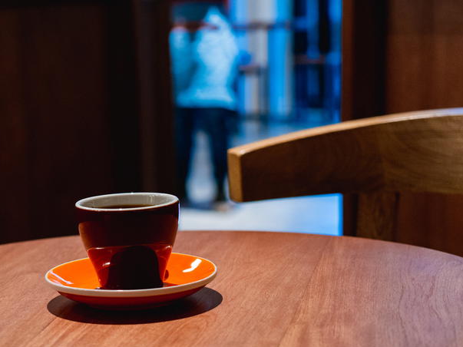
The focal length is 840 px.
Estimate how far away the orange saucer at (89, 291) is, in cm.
86.1
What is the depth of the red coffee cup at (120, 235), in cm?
81.6
